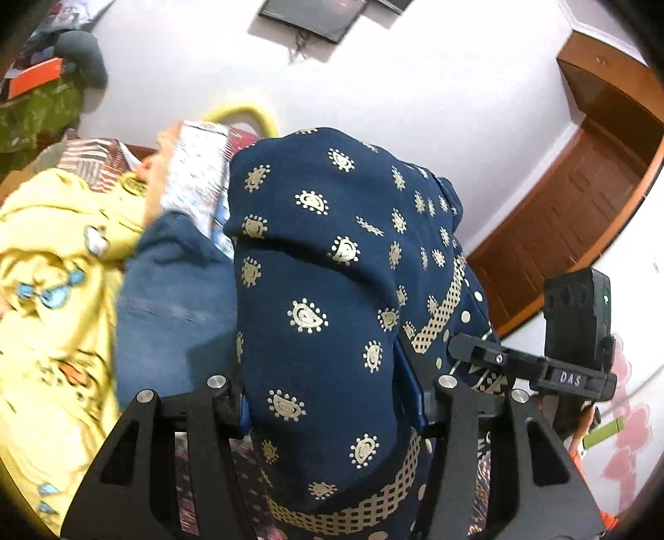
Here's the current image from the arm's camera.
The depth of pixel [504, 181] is 1.65 m.
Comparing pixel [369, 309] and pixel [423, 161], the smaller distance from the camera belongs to pixel [369, 309].
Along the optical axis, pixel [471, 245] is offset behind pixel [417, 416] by 2.07 m.
